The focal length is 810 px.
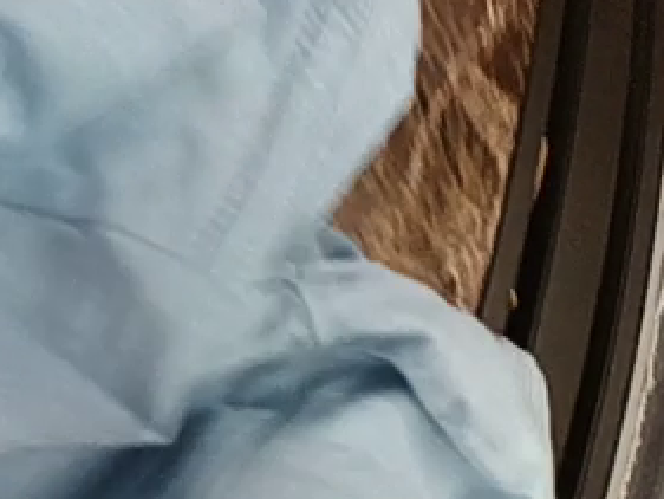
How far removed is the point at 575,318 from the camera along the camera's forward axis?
0.213m

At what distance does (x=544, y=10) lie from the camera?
234mm

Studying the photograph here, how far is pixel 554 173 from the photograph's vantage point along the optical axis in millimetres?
223

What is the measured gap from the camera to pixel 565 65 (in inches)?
9.25

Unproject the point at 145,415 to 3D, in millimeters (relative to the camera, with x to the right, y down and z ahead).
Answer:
(-26, 23, 109)

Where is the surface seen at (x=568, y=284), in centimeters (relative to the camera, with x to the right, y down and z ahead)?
(6.4, 0.9, 21.4)

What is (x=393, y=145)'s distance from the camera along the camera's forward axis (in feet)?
0.650

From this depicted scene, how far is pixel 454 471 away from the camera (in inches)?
5.63

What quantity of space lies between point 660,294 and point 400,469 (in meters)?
0.130

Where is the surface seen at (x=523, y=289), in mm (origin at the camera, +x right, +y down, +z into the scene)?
(51, 10, 211)

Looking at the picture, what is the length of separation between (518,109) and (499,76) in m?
0.010

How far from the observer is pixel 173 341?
11.2 cm

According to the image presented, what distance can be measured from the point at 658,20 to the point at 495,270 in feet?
0.403

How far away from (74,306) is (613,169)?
0.174 metres

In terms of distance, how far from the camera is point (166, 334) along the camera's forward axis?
0.111 m

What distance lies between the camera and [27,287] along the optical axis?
0.361 ft
